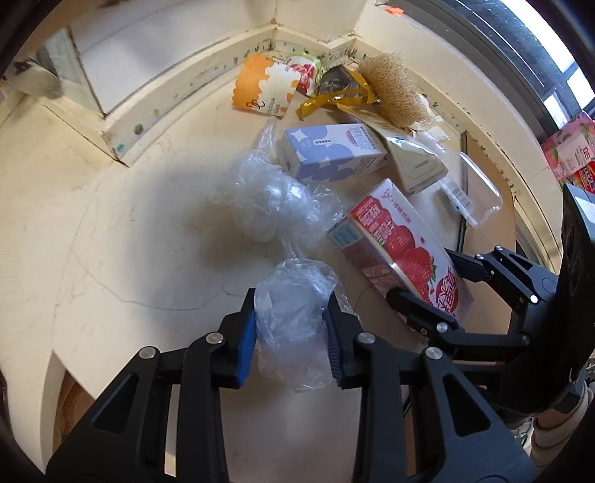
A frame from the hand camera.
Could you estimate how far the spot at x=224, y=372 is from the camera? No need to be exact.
The camera sees the spot at x=224, y=372 at a depth of 6 centimeters.
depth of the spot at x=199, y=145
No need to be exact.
The camera sees the spot at x=199, y=145 at a depth of 19 centimeters.
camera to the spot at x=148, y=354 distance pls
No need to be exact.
Looking through the camera, the spot at x=148, y=354 is about 6 centimeters away.
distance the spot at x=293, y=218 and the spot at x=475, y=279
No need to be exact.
Measured in 3D, the distance from the spot at x=293, y=218 to the spot at x=475, y=279 is 16 centimeters.
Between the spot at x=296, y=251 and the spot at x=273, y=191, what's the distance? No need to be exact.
The vector from the spot at x=296, y=251 to the spot at x=273, y=191 has a length of 5 centimeters.
